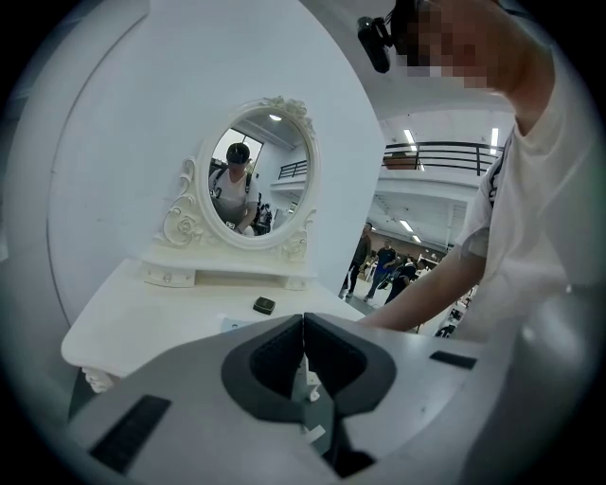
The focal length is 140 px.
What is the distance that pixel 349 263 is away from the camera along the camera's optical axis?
3.778ft

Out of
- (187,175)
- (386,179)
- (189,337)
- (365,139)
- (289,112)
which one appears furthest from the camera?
(386,179)

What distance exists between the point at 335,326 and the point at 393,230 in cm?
534.8

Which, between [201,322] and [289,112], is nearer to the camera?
[201,322]

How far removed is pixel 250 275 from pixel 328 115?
36.94 inches

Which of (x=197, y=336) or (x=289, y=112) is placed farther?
(x=289, y=112)

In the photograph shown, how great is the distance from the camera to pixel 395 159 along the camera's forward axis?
8.972ft

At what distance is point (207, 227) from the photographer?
1.583 ft

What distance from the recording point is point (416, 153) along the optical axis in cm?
238.1

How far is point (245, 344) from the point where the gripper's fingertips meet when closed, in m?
0.06

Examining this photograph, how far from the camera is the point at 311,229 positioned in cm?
78.3

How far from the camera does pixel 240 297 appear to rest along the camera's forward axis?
472mm

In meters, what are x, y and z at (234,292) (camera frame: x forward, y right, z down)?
(0.489, -0.257, 0.185)

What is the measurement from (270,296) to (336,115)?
1031mm

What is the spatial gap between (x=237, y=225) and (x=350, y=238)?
2.636ft

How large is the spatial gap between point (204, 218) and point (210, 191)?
10.2cm

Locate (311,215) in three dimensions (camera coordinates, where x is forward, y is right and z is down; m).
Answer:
(0.751, 0.048, -0.146)

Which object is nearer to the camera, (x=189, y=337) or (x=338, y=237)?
(x=189, y=337)

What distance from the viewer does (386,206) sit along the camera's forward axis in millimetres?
3839

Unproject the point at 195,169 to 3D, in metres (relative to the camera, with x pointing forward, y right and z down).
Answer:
(0.391, -0.369, -0.254)

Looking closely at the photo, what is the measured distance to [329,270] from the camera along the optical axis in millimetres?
996

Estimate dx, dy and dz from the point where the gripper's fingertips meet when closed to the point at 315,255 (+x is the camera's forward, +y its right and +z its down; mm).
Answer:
(756, 70, 23)

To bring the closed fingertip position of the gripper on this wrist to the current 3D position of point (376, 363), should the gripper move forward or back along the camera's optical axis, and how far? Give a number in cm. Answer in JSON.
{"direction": "back", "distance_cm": 6.5}

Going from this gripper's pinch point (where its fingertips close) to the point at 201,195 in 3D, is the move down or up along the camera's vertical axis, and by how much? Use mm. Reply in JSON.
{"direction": "up", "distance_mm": 221}

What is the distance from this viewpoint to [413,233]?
4.23 meters

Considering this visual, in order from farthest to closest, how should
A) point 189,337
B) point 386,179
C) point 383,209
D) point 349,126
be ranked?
point 383,209, point 386,179, point 349,126, point 189,337

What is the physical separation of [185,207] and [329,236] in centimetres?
76.7
